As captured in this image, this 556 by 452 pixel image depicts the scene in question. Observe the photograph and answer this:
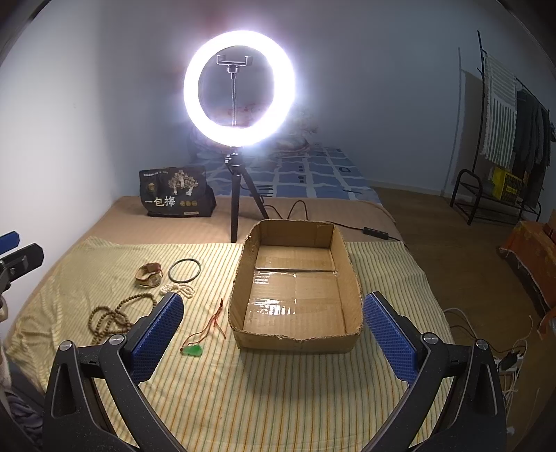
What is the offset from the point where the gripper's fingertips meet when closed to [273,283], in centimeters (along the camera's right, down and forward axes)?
(-0.2, 5.5, 24.2)

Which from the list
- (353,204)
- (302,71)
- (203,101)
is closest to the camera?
(203,101)

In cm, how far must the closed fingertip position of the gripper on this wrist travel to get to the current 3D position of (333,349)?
17.9

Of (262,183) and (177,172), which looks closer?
(177,172)

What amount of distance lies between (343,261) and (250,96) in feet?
4.30

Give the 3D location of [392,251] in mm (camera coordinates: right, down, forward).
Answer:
(274, 48, 437)

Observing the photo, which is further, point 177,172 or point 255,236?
point 177,172

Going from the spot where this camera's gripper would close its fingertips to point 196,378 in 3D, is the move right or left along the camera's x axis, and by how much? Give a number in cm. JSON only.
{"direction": "left", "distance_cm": 10.4}

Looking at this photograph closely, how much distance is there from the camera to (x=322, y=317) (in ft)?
1.00

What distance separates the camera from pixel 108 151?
0.58 metres

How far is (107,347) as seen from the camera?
53mm

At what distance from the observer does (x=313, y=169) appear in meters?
1.01

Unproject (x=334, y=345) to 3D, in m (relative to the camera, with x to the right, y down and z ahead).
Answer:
(0.076, 0.143, 0.233)

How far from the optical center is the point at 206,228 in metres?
0.54

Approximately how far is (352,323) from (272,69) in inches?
17.19

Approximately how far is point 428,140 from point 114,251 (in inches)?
84.92

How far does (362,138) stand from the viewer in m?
1.49

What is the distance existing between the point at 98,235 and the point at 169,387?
539 millimetres

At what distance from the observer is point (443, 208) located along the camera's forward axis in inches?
54.26

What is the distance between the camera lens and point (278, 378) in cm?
23.0

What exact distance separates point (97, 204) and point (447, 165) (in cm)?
246.9

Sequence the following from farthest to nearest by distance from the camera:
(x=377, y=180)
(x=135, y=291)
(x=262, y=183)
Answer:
(x=377, y=180) > (x=262, y=183) > (x=135, y=291)

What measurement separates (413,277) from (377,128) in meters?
1.50

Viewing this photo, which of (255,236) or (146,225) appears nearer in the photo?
(255,236)

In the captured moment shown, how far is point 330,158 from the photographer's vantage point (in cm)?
123.2

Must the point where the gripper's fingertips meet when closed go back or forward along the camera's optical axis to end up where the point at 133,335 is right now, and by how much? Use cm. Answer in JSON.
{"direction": "back", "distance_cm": 6.4}

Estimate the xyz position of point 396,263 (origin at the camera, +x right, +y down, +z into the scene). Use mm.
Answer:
(264, 70, 401)
